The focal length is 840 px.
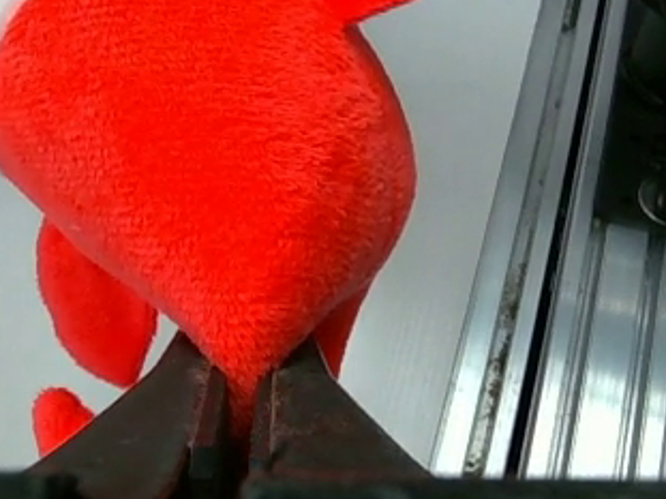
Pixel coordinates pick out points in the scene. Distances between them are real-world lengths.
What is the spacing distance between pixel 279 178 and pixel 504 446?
322mm

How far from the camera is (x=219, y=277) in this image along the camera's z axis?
4.34 inches

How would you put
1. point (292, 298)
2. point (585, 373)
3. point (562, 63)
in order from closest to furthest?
point (292, 298) < point (585, 373) < point (562, 63)

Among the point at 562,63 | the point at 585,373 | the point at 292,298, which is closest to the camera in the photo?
the point at 292,298

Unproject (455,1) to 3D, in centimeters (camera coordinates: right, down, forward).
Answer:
(7.5, -15.4, 52.0)

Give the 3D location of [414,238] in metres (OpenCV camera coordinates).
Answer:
(0.043, -0.006, 0.450)

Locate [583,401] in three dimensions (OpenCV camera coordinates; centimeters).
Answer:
(11.9, 7.2, 40.9)

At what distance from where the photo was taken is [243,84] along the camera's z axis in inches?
4.40

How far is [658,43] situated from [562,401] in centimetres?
19.0

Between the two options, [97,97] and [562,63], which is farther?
[562,63]

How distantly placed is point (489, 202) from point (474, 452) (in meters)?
0.135

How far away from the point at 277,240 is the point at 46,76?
40mm

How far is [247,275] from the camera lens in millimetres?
109

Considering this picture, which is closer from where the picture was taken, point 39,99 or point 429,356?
point 39,99

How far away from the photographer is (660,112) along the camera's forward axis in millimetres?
469

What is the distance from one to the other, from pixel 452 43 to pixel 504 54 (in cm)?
3.1

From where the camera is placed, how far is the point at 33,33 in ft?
0.371

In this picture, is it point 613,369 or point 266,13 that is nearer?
point 266,13

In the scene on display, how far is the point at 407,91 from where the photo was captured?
0.491 m

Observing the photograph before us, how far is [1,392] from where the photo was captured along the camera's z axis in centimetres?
41.6

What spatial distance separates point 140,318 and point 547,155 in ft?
1.235

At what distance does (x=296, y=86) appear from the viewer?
113mm

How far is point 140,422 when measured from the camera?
0.295 feet
